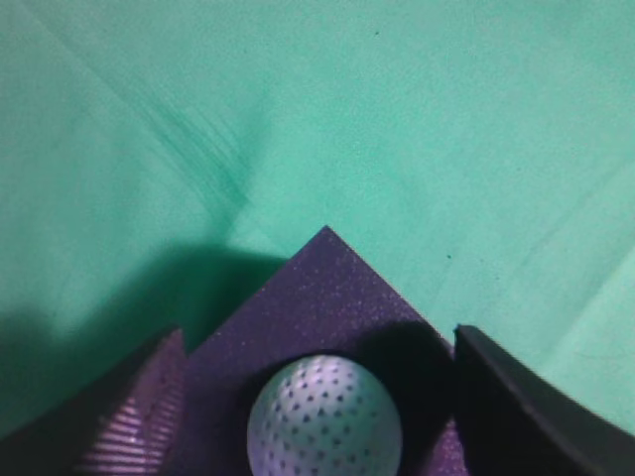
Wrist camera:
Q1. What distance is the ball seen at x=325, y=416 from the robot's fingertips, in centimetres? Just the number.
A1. 2.3

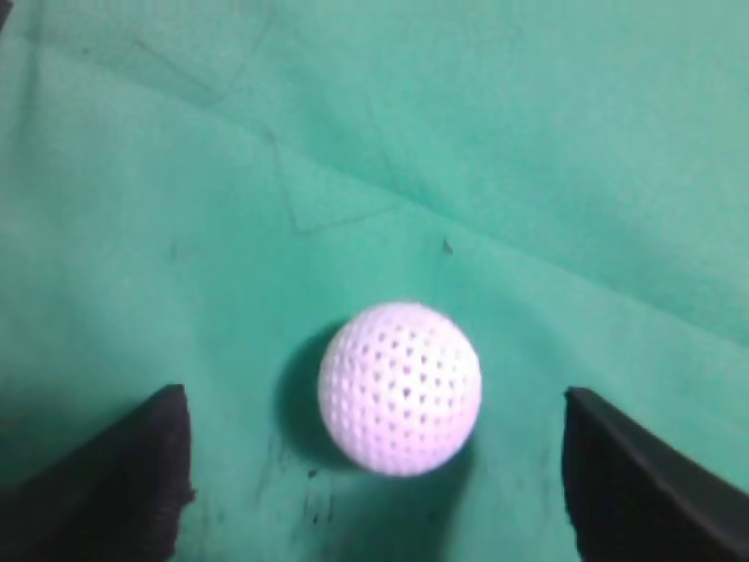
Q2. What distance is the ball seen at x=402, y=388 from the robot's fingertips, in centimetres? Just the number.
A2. 1.8

